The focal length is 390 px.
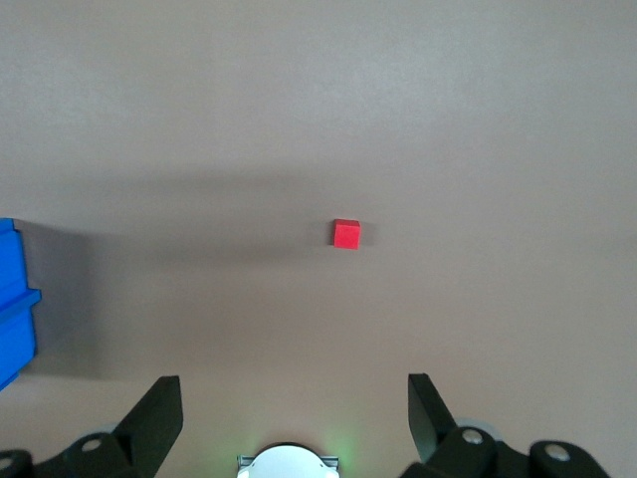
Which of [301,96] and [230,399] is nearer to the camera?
[301,96]

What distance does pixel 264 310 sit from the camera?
624 millimetres

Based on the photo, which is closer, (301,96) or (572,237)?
(301,96)

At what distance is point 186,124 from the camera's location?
54.0cm

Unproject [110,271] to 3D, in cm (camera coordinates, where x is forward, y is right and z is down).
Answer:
(60.4, -33.1, 4.9)

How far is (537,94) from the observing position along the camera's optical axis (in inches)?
20.71

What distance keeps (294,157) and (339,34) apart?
0.173 metres

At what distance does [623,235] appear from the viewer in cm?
58.5

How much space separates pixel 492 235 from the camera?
58.6cm

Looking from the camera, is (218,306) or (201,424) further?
(201,424)

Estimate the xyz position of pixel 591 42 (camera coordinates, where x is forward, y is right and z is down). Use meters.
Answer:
(0.506, 0.359, -0.263)

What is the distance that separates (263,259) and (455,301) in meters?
0.314

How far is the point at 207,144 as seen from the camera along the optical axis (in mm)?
548

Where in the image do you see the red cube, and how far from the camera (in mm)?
[345,234], 552 mm

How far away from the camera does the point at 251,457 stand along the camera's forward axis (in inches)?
28.06

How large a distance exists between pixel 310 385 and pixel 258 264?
237 millimetres

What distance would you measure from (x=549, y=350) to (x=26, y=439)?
0.945m

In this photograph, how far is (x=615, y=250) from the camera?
592 mm
